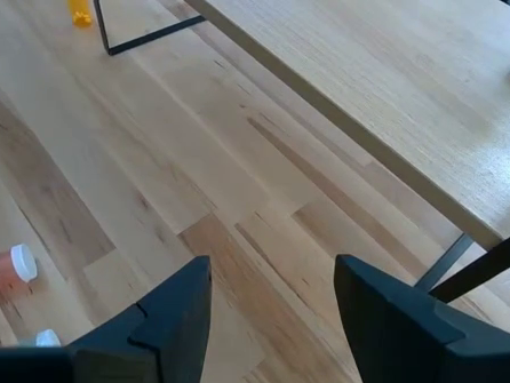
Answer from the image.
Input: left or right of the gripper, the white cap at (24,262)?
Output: Measured against the claw, the white cap at (24,262) lies left.
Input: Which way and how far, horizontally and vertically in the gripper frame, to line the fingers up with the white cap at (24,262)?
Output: The alignment correction needed for the white cap at (24,262) in gripper coordinates is 6.5 in left and 2.8 in down.
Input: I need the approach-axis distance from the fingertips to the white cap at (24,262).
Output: For the fingertips to be even with the white cap at (24,262), the arm must advance 5.1 in.
